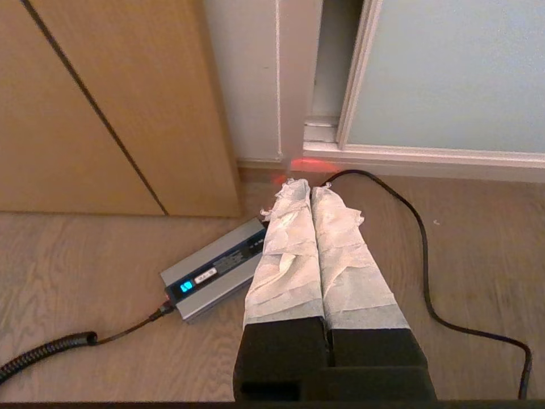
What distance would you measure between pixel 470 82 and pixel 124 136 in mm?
561

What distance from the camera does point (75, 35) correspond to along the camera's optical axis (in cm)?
39.0

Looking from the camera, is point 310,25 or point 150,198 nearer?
point 310,25

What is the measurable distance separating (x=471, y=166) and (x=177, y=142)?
624 mm

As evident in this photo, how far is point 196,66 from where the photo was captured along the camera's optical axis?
42.3cm

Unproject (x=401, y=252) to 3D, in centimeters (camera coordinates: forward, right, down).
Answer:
(76.2, 26.6, 9.9)

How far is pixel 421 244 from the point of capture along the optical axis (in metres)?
0.769

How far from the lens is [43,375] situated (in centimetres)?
67.2

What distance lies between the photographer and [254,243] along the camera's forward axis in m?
0.718

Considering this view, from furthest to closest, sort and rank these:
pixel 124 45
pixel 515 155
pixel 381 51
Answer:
pixel 515 155 → pixel 381 51 → pixel 124 45

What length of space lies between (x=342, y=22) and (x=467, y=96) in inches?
9.96

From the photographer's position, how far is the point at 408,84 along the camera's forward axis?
62.5 cm

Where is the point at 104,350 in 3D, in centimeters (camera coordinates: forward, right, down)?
(68.8, -31.8, 27.5)

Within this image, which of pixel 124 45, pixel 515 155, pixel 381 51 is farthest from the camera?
pixel 515 155

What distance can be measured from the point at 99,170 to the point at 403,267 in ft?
1.983

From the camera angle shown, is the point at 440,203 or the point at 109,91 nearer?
the point at 109,91

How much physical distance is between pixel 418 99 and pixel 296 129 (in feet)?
0.745

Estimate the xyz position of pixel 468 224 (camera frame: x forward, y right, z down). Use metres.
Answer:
(0.788, 0.419, 0.042)

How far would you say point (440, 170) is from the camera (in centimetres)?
81.7

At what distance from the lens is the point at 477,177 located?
32.56 inches

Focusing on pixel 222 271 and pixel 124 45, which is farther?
pixel 222 271

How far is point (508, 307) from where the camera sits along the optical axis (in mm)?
710

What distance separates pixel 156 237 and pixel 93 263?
13.9 centimetres
